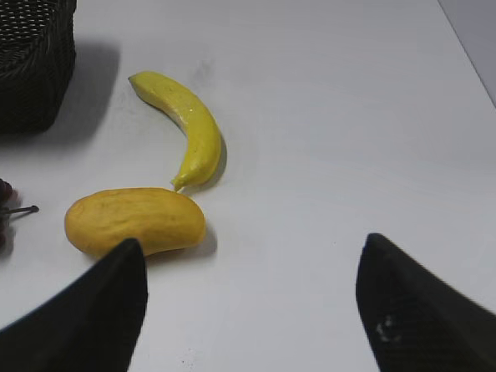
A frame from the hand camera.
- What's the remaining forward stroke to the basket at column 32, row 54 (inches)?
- About 11.1 in.
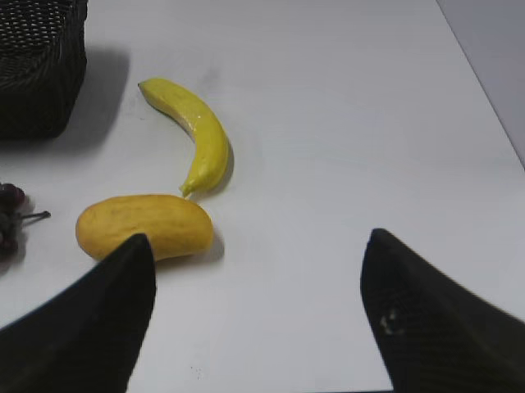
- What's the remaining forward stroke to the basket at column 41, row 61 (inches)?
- About 10.9 in.
